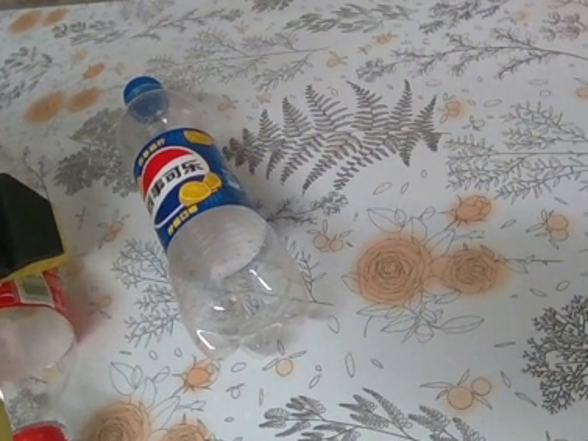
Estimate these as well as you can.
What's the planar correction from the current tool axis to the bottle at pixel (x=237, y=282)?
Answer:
31 mm to the left / 96 mm down
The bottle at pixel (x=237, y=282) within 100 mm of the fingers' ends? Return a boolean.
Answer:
false
